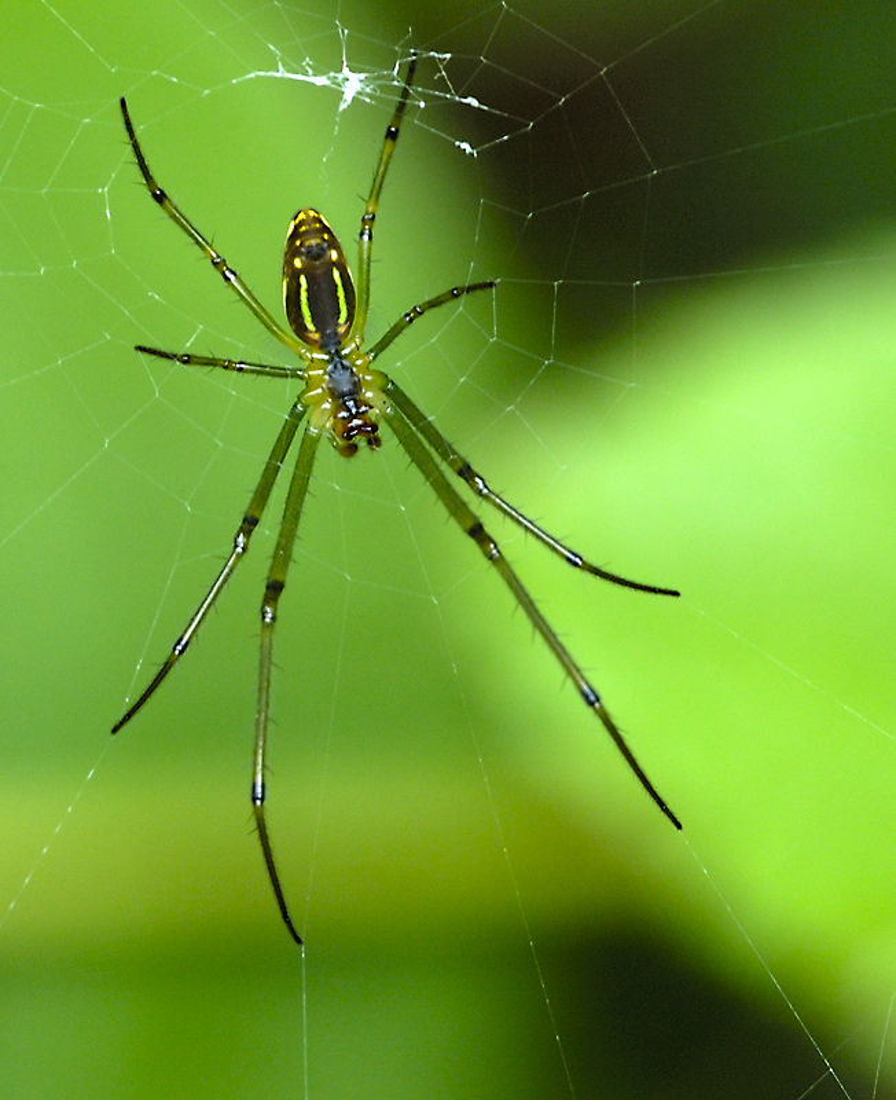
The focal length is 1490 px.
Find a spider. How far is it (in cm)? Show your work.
Location: (345, 425)
Edge pixels: (125, 109), (297, 941)
Apparent size = √((297 - 125)² + (941 - 109)²) = 850 px
True size ≈ 4.1 cm
Distance from the camera = focal length · true size / apparent size = 1490 · 4.1 / 850 = 7.2 cm
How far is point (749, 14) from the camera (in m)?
0.072
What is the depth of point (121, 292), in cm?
7.0
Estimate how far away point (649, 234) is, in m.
0.077
